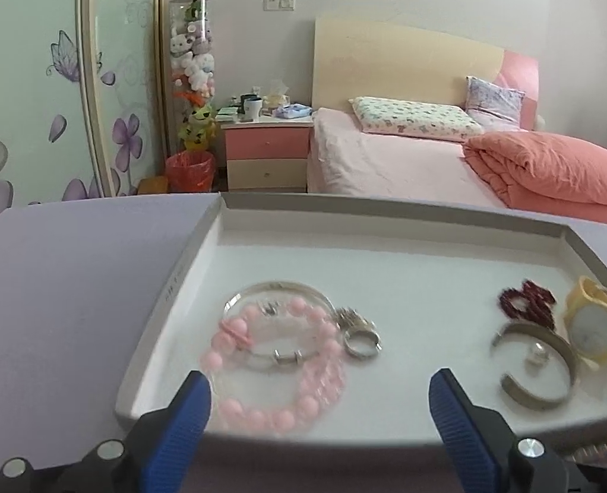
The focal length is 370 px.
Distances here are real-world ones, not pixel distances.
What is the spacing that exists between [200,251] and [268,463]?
0.157 metres

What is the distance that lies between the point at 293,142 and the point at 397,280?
5.541 ft

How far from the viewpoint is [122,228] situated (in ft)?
1.044

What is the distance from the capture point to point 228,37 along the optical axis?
5.974 feet

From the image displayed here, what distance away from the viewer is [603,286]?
22.0 cm

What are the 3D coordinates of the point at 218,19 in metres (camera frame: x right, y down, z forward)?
(-0.490, -1.304, 1.758)

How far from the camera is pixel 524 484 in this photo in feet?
0.180

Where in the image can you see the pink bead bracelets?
(280, 372)

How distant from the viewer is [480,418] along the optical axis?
0.077 metres

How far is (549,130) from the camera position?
7.010 ft

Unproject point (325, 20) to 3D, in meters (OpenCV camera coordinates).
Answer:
(0.104, -1.272, 1.761)

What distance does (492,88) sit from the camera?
6.042 feet

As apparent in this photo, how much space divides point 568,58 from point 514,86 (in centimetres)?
62.2

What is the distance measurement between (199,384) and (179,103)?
2086 millimetres

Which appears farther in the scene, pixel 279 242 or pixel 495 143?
pixel 495 143

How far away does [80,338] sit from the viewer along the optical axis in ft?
0.657

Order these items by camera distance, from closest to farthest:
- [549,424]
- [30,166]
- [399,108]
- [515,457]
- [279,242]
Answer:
1. [515,457]
2. [549,424]
3. [279,242]
4. [30,166]
5. [399,108]

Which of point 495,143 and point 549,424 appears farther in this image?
point 495,143
